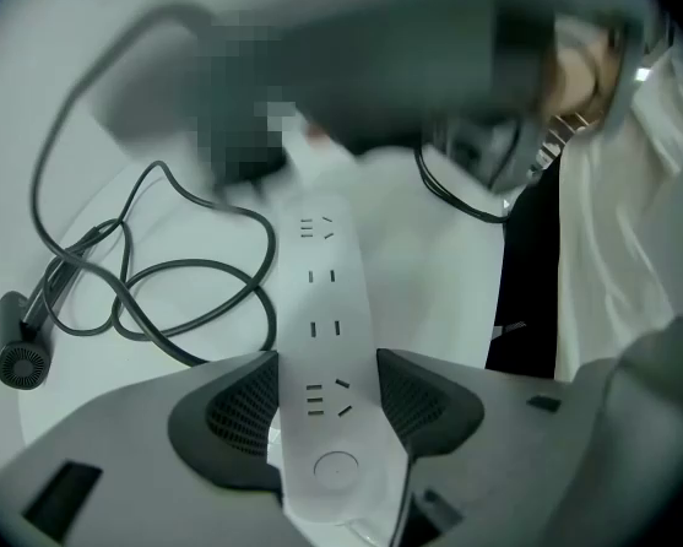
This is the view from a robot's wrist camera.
Which is the more distant of the spot at (299, 431) and the spot at (310, 245)? -> the spot at (310, 245)
The spot at (332, 291) or the spot at (440, 372): which one is farther away from the camera? -> the spot at (332, 291)
So how far away from us is the white power strip seen at (325, 299) in this picture? -> 9.7 centimetres
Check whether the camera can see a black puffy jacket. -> no
